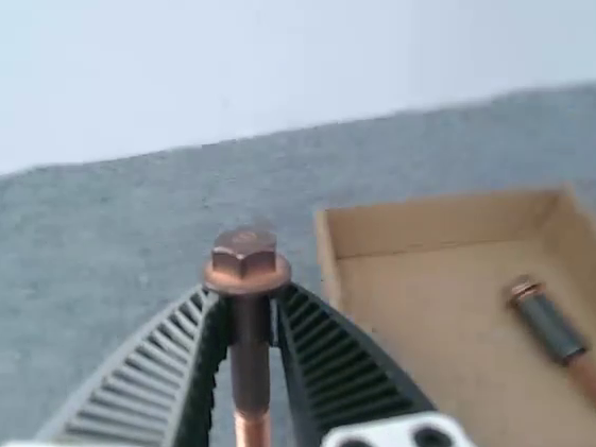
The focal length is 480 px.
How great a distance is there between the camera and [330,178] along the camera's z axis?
1.093 ft

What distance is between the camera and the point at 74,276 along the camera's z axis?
0.917ft

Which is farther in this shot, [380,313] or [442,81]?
[442,81]

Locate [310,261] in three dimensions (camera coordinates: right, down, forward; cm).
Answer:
(0.7, 2.2, 28.0)

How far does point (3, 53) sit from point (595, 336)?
0.388m

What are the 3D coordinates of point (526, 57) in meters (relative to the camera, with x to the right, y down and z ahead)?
(0.187, -0.135, 0.401)

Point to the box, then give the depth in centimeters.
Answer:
[430, 211], 27.4 centimeters

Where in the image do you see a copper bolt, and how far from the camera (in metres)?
[248, 342], 0.114 metres

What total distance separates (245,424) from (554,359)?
0.164 meters

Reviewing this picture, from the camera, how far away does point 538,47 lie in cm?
39.7

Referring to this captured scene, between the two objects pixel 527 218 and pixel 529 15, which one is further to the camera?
pixel 529 15

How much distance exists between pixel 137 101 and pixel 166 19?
0.211 ft

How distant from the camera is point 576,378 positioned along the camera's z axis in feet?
0.725

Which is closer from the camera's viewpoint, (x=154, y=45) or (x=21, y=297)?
(x=21, y=297)

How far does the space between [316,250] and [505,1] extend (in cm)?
24.6

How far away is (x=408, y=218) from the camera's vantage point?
0.907 feet

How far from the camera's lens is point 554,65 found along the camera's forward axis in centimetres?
41.0

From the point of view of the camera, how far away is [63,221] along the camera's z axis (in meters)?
0.315

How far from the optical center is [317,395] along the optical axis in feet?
0.287
